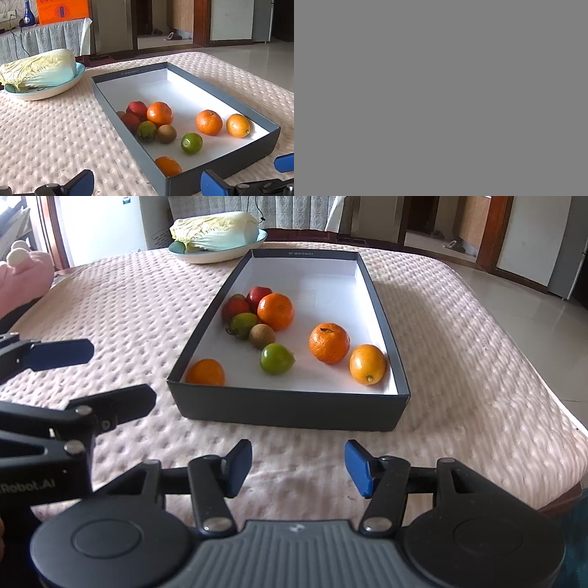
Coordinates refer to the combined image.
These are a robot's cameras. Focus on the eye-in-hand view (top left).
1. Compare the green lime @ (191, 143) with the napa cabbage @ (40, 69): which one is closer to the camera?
the green lime
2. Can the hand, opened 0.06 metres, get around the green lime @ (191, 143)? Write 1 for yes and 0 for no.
1
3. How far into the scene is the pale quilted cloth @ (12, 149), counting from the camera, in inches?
12.1 inches
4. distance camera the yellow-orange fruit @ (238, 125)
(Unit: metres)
0.299 metres
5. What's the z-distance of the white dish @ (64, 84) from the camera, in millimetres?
446 millimetres
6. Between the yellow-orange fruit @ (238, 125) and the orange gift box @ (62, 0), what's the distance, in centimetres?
169.3 centimetres
